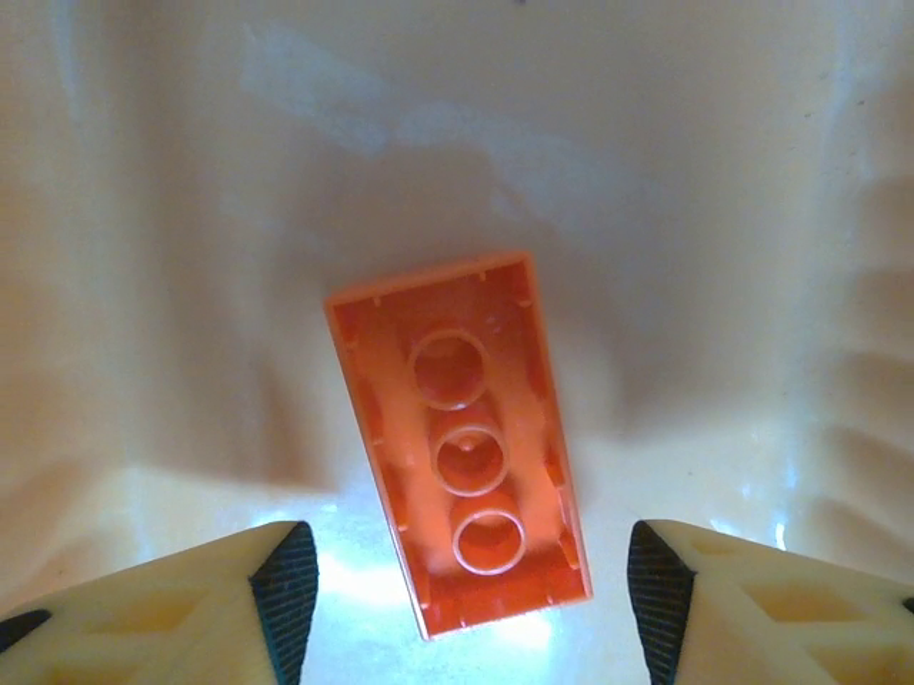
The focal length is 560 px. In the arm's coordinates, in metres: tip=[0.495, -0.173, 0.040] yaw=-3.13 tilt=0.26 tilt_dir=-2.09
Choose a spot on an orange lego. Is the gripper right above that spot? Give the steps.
Orange lego: at (443, 350)
Spot straight below the gripper: (472, 544)
Gap right in the picture ≈ -0.004 m
Gap up in the picture ≈ 0.034 m
Picture right, in the arm's axes = (cos(yaw), sin(yaw)) = (cos(-3.13), sin(-3.13)) = (-1.000, -0.012)
Picture up, in the arm's axes = (-sin(yaw), cos(yaw)) = (0.012, -1.000)
Move = gap right × picture right + gap up × picture up = -0.004 × (-1.000, -0.012) + 0.034 × (0.012, -1.000) = (0.004, -0.034) m
New position = tip + move = (0.495, -0.173) + (0.004, -0.034) = (0.499, -0.207) m
Distance to move = √(0.004² + (-0.034)²) = 0.034 m
Lined up (within 0.02 m)? 0.034 ≥ 0.02, so no
